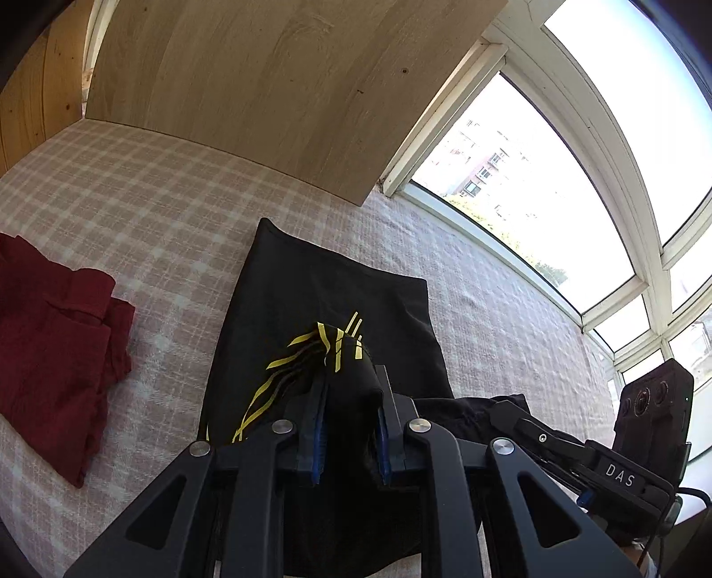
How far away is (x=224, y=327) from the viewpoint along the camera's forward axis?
0.188 m

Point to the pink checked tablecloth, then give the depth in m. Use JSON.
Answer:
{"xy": [156, 209], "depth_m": 0.217}

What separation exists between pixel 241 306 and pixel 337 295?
0.312 ft

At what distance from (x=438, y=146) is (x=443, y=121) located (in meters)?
0.084

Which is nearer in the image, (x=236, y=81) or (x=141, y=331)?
(x=141, y=331)

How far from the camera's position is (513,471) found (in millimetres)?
53

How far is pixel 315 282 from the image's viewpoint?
0.836ft

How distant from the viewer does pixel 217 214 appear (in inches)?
9.97

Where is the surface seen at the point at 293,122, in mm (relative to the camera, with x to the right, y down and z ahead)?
(-74, -233, 293)

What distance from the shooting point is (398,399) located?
0.094 meters

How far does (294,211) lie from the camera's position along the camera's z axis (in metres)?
0.311

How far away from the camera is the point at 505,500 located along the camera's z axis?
4.4 cm

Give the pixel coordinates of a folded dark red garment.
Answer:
[54, 338]

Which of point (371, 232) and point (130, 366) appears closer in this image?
point (130, 366)

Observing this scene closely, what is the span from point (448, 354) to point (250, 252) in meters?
0.242

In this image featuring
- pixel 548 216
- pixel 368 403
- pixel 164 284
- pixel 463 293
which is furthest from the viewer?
pixel 548 216

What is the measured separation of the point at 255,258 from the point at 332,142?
20.1 cm

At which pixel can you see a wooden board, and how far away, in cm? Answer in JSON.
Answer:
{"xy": [267, 85], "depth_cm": 25.3}

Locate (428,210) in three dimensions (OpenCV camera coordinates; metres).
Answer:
(0.146, -0.175, 0.487)

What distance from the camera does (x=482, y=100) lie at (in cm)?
33.4
